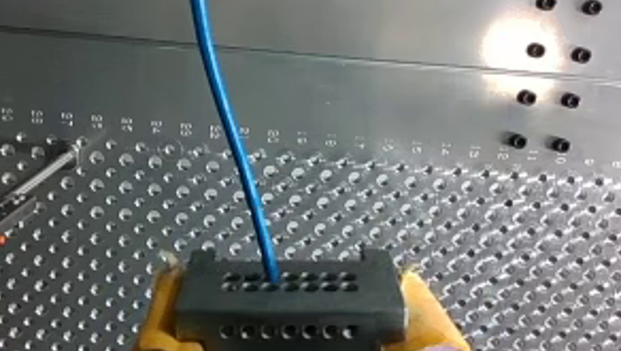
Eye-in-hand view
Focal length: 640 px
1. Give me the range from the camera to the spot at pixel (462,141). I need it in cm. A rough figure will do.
45 cm
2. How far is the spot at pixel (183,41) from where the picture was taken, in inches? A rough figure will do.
17 in
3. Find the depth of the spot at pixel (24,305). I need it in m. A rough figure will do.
0.46 m
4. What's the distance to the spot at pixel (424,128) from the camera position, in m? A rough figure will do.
0.44 m
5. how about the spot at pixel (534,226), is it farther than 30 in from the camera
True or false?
false
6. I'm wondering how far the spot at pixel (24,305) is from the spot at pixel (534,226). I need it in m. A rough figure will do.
0.38 m
